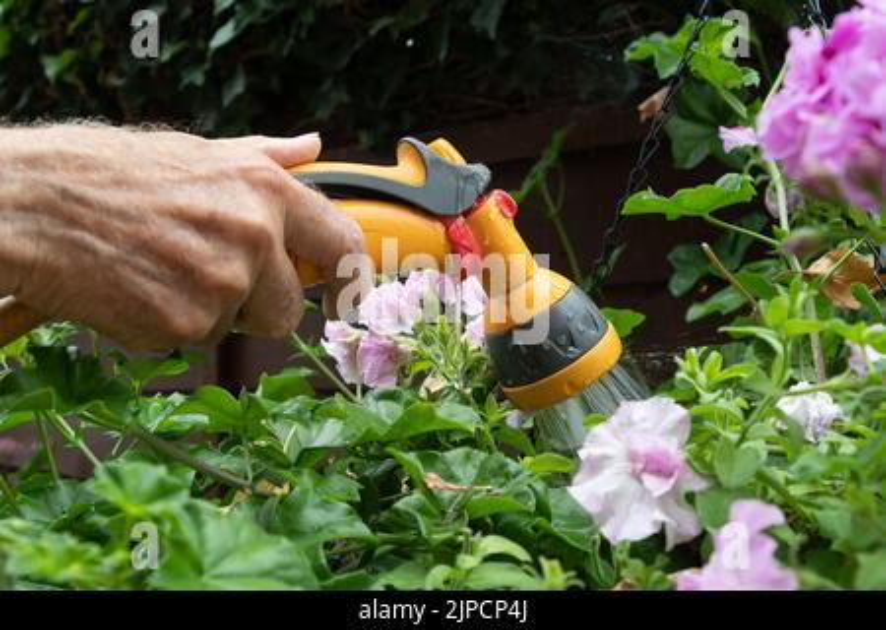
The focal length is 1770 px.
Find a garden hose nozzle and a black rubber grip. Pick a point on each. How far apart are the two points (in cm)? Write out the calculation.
Garden hose nozzle: at (516, 288), depth ≈ 82.3 cm
Black rubber grip: at (556, 343), depth ≈ 80.0 cm
Offset in the image plane ≈ 3.0 cm
Depth offset = 82.3 − 80.0 = 2.3 cm
Distance = √(offset in the image plane² + depth offset²) = √(3.0² + 2.3²) = 3.8 cm
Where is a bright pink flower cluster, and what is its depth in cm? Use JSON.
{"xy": [398, 323], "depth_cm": 86.8}
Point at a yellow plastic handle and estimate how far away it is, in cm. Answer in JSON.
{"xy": [388, 237], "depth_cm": 80.3}
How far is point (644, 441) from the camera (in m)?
0.607
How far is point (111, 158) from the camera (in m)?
0.756
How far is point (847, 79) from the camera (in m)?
0.542
